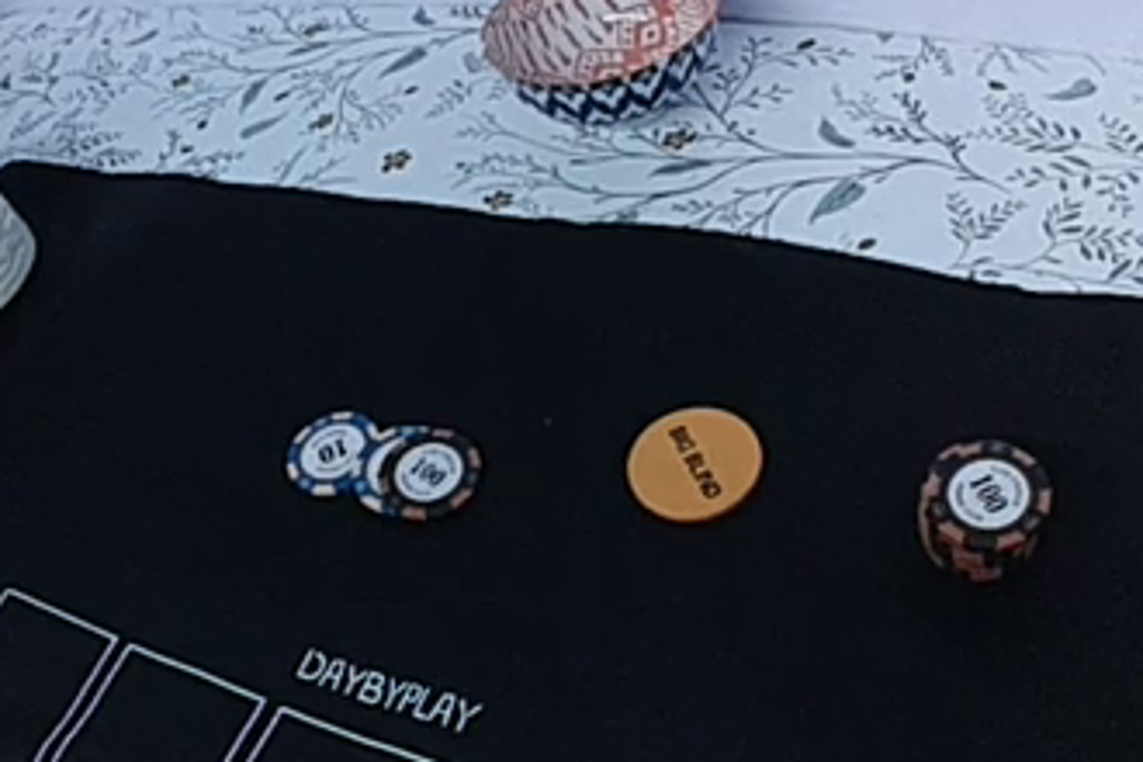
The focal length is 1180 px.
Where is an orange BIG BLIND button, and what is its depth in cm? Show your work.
Position in the image: (694, 465)
Edges: (628, 465), (760, 465)
Size in pixels = 760 - 628 = 132 px
Real size: about 4.7 cm
Depth = focal length * real size / size in pixels = 1180 * 4.7 / 132 = 42.0 cm
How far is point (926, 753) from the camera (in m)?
0.324
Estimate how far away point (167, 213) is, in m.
0.617
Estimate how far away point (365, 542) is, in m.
0.432
